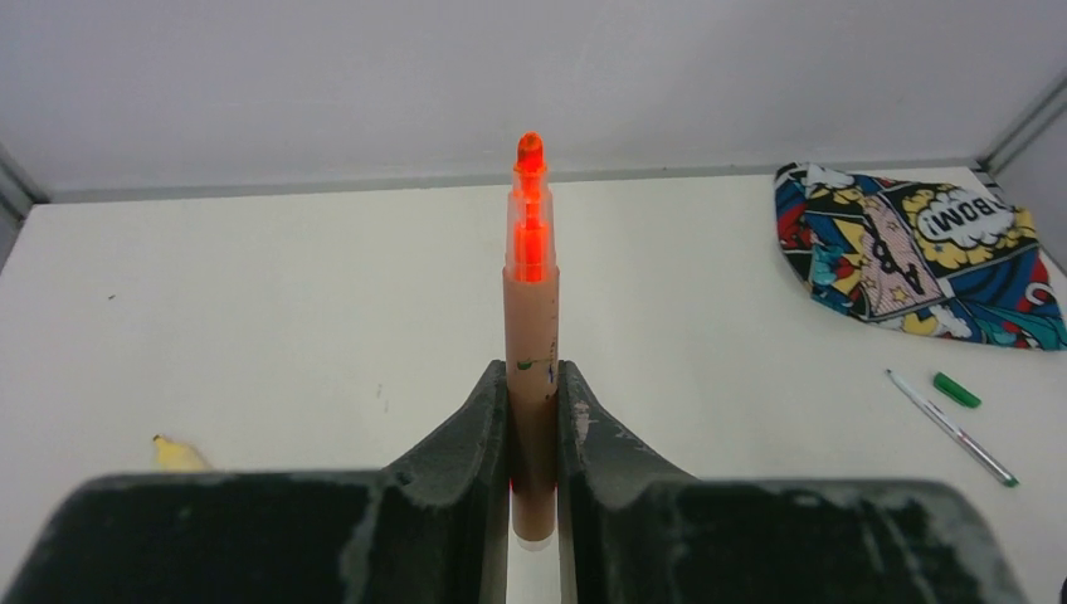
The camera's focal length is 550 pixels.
For the translucent orange pen cap at 531,242 versus the green-ended pen at 927,408, closer to the camera is the translucent orange pen cap.
From the lens, the green cap at 958,393 is about 20.0in away.
The estimate for the length of the translucent orange pen cap at 531,242 is 1.0in.
As the crow flies, the green-ended pen at 927,408 to the translucent orange pen cap at 531,242 is 21.6in.
